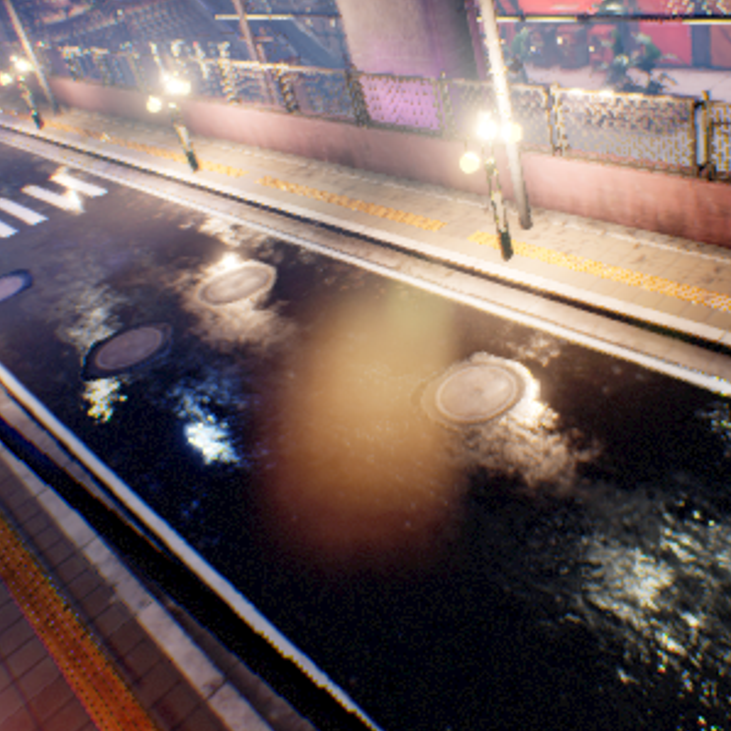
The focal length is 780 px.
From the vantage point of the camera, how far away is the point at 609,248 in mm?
11457

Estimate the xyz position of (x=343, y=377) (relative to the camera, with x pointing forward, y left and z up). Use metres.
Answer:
(11.01, 0.24, -0.09)

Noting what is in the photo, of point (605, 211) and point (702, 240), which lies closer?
point (702, 240)

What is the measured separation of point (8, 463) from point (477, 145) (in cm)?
849

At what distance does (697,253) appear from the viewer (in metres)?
10.7

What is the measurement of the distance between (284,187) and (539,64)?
26.9 m

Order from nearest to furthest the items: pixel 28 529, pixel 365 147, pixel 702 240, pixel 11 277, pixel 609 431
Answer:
pixel 609 431 < pixel 28 529 < pixel 702 240 < pixel 365 147 < pixel 11 277

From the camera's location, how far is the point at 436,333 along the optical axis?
11.3 metres

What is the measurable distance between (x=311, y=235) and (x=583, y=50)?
92.0 feet

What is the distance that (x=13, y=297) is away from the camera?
16.0 m

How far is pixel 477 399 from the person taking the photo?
9.88 meters

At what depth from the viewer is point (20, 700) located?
26.4 ft

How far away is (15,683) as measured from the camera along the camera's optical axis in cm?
823

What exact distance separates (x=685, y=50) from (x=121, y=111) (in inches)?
965

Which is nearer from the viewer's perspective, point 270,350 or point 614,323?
point 614,323

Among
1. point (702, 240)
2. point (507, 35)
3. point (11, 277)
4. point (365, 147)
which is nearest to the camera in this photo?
point (702, 240)

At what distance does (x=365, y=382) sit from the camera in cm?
1079

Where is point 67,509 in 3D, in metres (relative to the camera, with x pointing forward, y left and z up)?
(10.02, 3.40, -1.56)

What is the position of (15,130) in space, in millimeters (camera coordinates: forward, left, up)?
(27440, 11932, 8277)

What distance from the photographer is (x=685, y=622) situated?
6.89 meters

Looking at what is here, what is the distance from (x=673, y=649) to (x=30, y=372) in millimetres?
10535

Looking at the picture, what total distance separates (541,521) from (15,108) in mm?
28999
